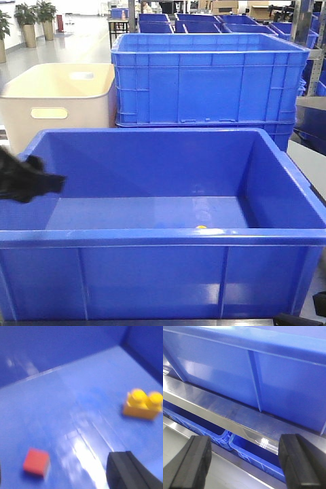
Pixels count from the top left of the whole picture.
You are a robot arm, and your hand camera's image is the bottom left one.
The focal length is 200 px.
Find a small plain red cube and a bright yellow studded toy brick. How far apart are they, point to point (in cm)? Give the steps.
Small plain red cube: at (37, 462), depth ≈ 32.1 cm
Bright yellow studded toy brick: at (143, 404), depth ≈ 37.1 cm
Gap across the image ≈ 21.4 cm
Depth gap = 37.1 − 32.1 = 5.0 cm
Total distance = √(gap across the image² + depth gap²) = √(21.4² + 5.0²) = 22.0 cm
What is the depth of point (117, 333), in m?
0.479
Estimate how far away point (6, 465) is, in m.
0.352
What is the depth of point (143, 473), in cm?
9.5
